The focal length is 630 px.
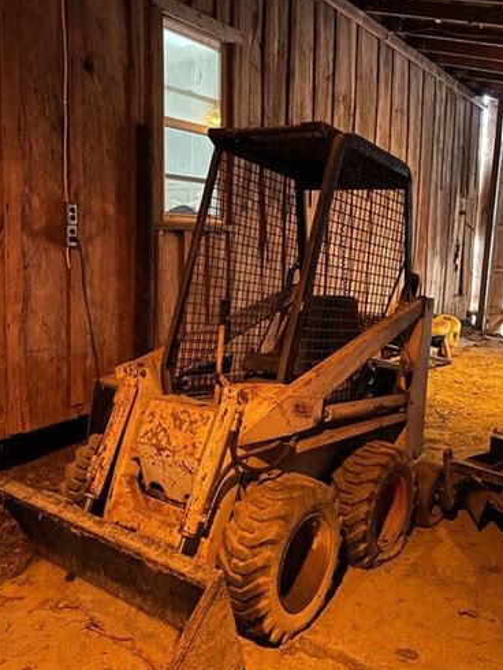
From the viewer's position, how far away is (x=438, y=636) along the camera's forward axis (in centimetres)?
282

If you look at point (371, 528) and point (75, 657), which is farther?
point (371, 528)

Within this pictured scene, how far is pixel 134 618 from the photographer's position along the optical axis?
8.90ft

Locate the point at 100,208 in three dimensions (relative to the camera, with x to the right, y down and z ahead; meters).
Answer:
(-1.15, -0.96, 4.76)

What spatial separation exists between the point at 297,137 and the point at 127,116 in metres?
2.27

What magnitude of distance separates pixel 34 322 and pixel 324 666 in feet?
9.63

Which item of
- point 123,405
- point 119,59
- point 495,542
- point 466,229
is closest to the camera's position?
point 123,405

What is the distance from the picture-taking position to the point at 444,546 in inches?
145

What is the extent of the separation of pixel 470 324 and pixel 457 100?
14.5 ft

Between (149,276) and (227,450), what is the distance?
2694 mm

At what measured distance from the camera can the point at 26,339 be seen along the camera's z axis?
4324 millimetres

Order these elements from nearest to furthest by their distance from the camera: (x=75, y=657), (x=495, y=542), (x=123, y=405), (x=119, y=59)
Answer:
(x=75, y=657) < (x=123, y=405) < (x=495, y=542) < (x=119, y=59)

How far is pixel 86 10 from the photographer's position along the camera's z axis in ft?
14.7

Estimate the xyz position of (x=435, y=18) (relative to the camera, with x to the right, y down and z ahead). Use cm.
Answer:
(212, -365, 718)

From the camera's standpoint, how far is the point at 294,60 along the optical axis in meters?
6.67

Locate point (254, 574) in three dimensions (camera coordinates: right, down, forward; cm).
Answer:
(1, 94, 246)

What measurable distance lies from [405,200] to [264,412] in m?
1.90

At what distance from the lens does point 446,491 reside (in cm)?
389

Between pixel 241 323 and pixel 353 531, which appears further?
pixel 241 323

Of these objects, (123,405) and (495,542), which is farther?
(495,542)

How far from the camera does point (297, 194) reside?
415 centimetres

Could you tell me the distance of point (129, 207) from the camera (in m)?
4.99

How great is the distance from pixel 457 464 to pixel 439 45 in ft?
24.4
